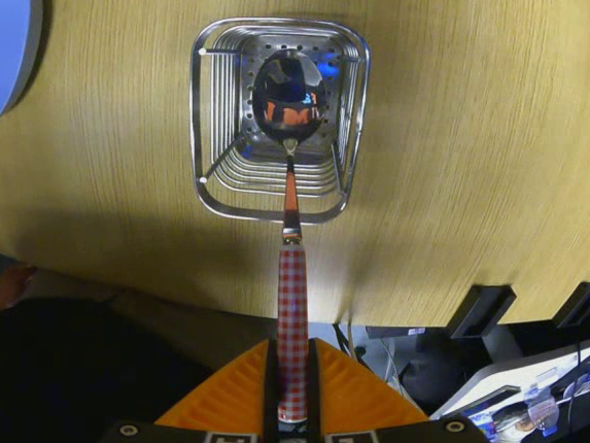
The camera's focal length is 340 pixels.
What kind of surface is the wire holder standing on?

A light wood-grain tabletop

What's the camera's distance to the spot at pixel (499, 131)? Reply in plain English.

21.5 cm from the camera.

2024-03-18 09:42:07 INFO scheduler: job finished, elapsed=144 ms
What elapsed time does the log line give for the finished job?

The log line gives an elapsed time of 144 ms.

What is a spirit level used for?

A spirit level is used to check whether a surface is perfectly horizontal or vertical.

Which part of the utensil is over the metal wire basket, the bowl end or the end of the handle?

The bowl end

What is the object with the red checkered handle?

A spoon

